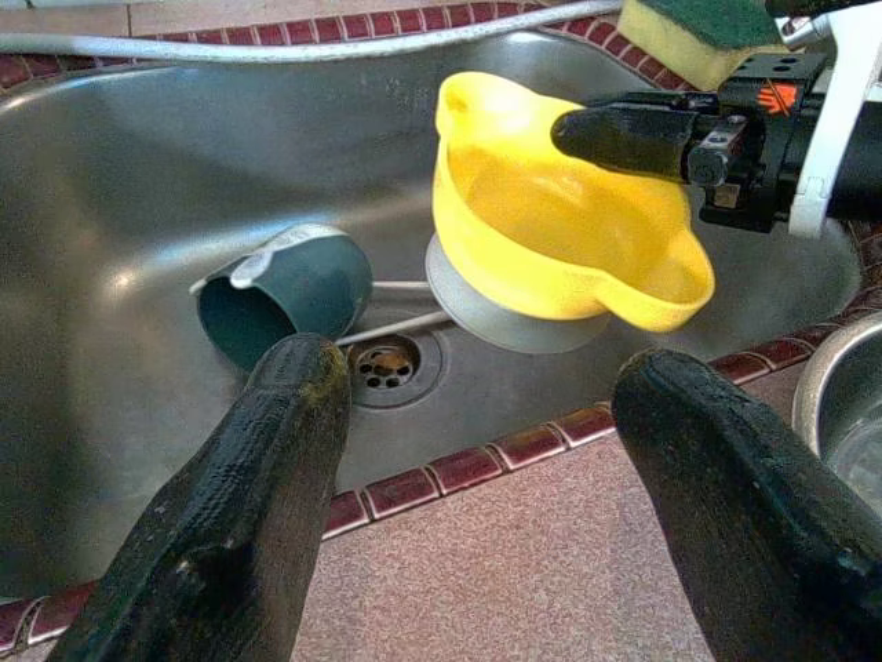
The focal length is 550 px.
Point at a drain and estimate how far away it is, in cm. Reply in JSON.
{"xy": [396, 368], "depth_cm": 39.8}
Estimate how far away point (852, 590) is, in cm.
5.4
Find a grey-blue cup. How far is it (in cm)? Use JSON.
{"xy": [308, 279], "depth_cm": 33.4}
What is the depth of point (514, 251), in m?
0.204
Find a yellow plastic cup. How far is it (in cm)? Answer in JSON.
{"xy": [558, 237], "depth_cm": 26.9}
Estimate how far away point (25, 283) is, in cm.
30.6
